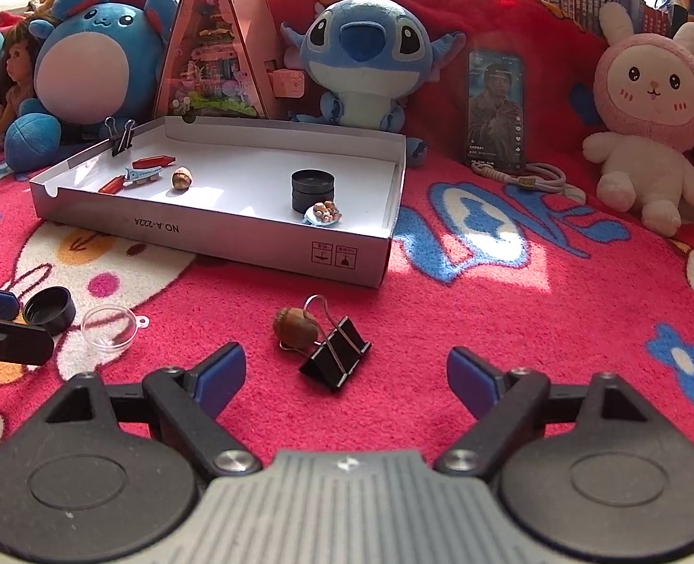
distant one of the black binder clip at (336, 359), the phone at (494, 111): The phone.
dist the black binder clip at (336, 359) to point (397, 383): 3.1 centimetres.
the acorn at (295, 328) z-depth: 18.4 centimetres.
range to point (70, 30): 32.8 centimetres.
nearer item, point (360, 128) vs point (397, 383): Point (397, 383).
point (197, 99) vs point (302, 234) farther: Point (197, 99).
